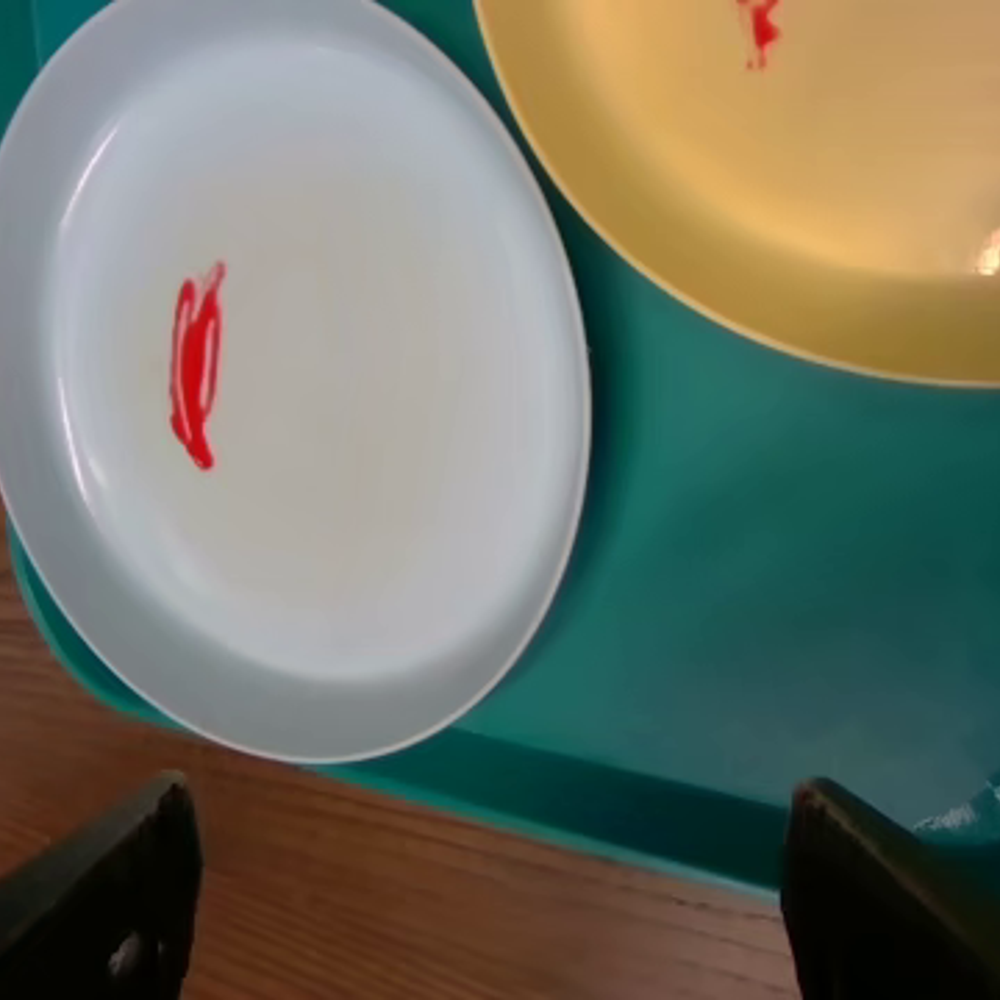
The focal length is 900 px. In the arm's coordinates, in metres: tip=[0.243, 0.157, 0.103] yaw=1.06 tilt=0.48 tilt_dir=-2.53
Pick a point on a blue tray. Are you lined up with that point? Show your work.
Blue tray: pixel (934, 595)
Going straight down, the gripper lands at: (709, 555)
Gap right in the image ~ 0.044 m
Gap up in the image ~ -0.002 m
Image right, in the arm's axes = (cos(yaw), sin(yaw)) = (cos(1.06), sin(1.06)) = (0.489, 0.872)
Image up, in the arm's axes = (-sin(yaw), cos(yaw)) = (-0.872, 0.489)
Move = gap right * image right + gap up * image up = 0.044 * (0.489, 0.872) + (-0.002) * (-0.872, 0.489) = (0.023, 0.037) m
Goal = tip + move = (0.243, 0.157) + (0.023, 0.037) = (0.266, 0.194) m
Distance to move = sqrt(0.023**2 + 0.037**2) = 0.044 m
Lined up (within 0.02 m)? 0.044 >= 0.02, so no
